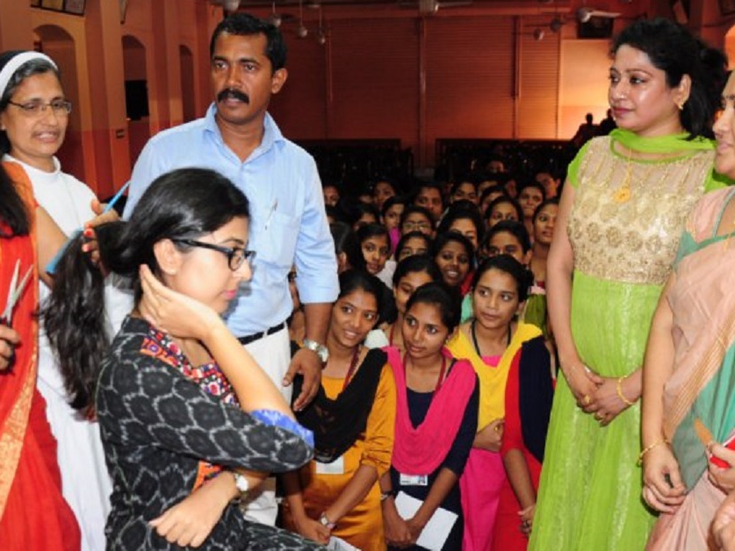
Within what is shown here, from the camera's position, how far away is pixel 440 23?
17575mm

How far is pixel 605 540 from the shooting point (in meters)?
2.32

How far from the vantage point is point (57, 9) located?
27.2 feet

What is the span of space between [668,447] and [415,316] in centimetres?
112

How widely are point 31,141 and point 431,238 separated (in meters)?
2.92

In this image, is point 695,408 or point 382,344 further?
point 382,344

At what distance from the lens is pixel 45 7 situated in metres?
8.02

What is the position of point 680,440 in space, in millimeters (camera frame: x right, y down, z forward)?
(775, 409, 1954)

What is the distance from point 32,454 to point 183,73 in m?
13.0

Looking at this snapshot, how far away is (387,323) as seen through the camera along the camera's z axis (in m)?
3.71

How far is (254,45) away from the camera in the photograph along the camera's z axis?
2317mm

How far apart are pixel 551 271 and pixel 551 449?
0.57 metres

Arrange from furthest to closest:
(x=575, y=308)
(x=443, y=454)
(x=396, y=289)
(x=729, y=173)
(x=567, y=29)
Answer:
1. (x=567, y=29)
2. (x=396, y=289)
3. (x=443, y=454)
4. (x=575, y=308)
5. (x=729, y=173)

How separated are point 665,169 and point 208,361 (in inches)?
55.8

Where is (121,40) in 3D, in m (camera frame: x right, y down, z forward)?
(-3.35, -3.20, 10.17)

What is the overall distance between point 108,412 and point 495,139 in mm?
16743

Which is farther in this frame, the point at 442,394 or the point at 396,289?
the point at 396,289

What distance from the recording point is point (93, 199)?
2.19 m

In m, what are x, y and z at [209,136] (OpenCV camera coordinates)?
(-0.49, -0.43, 2.35)

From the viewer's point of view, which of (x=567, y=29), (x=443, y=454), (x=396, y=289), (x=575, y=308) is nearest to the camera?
(x=575, y=308)

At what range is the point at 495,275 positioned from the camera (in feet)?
10.3

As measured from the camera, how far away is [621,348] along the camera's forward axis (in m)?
2.27

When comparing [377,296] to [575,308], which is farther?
[377,296]
